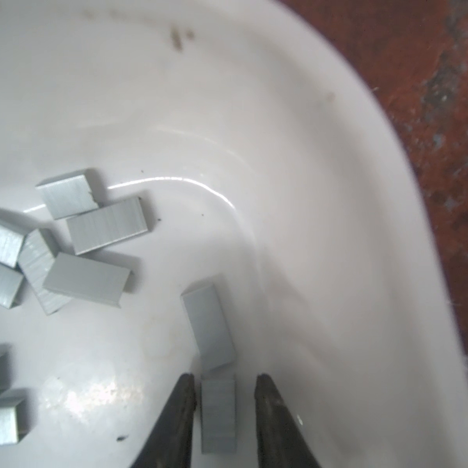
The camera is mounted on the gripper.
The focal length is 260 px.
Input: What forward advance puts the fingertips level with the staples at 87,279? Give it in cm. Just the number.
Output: 1.6
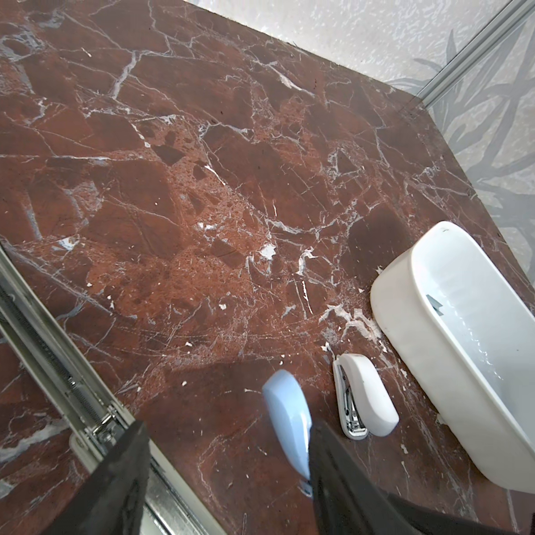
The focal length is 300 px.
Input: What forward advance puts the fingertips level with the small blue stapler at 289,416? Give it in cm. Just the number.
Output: 5.8
